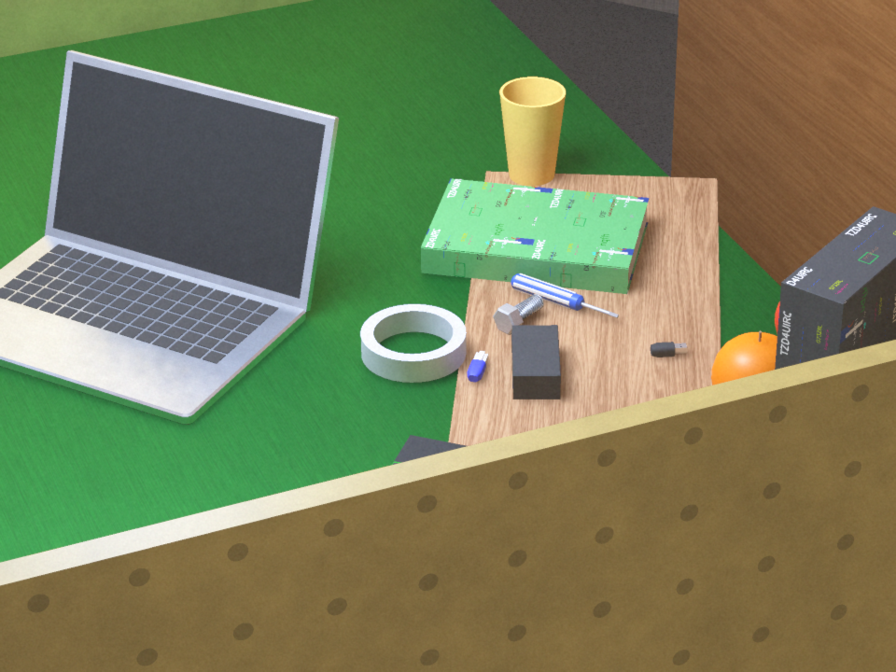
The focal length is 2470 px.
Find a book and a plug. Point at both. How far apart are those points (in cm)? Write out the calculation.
Book: pixel (536, 235), depth ≈ 248.3 cm
Plug: pixel (667, 349), depth ≈ 234.1 cm
Difference across the image ≈ 16.5 cm
Depth difference = 248.3 − 234.1 = 14.2 cm
Straight-line distance = √(difference across the image² + depth difference²) = √(16.5² + 14.2²) = 21.8 cm
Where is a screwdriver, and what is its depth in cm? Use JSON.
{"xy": [553, 293], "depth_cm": 242.2}
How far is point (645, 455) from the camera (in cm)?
149.8
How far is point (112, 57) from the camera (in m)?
2.903
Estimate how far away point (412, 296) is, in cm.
244.9
